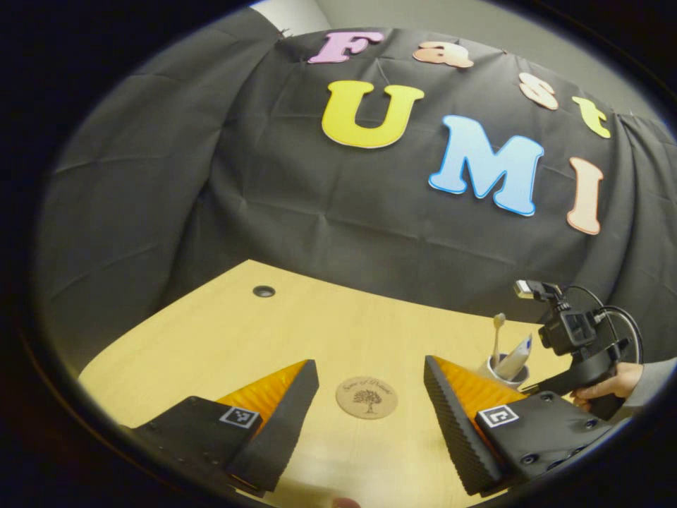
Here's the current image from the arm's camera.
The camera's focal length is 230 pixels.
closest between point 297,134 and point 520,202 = point 520,202
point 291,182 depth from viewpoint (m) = 0.83
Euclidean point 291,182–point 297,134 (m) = 0.23
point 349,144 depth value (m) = 0.77
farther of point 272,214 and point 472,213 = point 272,214
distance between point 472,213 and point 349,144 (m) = 0.55
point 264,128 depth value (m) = 0.81
